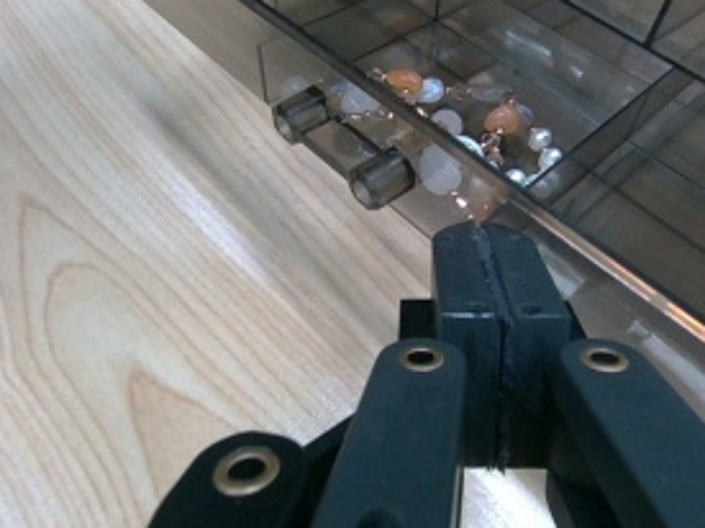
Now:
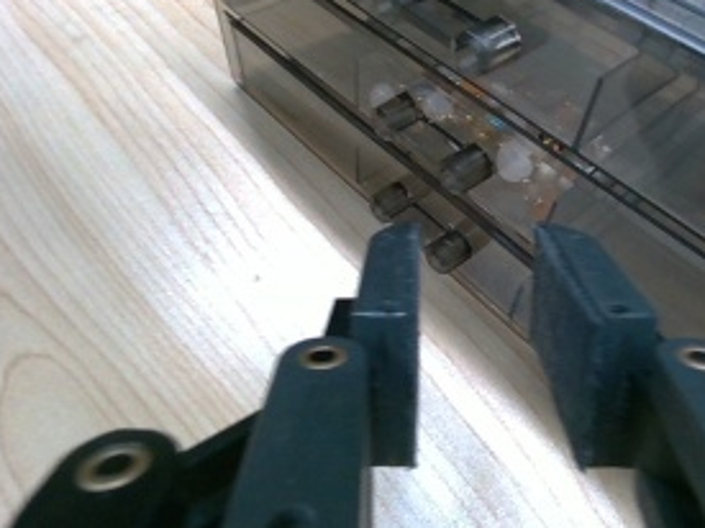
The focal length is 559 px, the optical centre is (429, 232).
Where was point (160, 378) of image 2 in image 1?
[207, 289]
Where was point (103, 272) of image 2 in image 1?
[143, 191]
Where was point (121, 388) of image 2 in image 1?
[169, 298]
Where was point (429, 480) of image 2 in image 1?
hidden
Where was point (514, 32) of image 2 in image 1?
out of view
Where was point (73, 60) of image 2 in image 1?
out of view
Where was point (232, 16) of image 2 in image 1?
out of view
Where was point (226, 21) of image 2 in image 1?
out of view
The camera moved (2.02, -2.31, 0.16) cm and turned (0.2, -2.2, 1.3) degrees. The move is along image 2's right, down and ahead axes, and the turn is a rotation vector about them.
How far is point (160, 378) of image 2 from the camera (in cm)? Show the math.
Match in image 1: (207, 289)
Lens distortion: small
With the camera's turn undone = (207, 289) rotated by (-0.2, 2.2, -1.3) degrees = (233, 295)
Shift in y = 295 - 378 = -83 px
Pixels from centre = 295 - 232 = 63 px
Depth = (focal length * move down - pixels from centre * move ahead) / shift = (559 * (-2.31) - 63 * 0.16) / (-83) = (-1291.29 - 10.08) / (-83) = -1301.37 / (-83) = 15.7 cm
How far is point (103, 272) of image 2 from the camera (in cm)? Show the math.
Match in image 1: (143, 191)
Lens distortion: small
With the camera's turn undone = (143, 191) rotated by (-0.2, 2.2, -1.3) degrees = (169, 200)
Shift in y = 200 - 272 = -72 px
Pixels from centre = 200 - 232 = -32 px
Depth = (focal length * move down - pixels from centre * move ahead) / shift = (559 * (-2.31) - (-32) * 0.16) / (-72) = (-1291.29 - (-5.12)) / (-72) = -1286.17 / (-72) = 17.9 cm
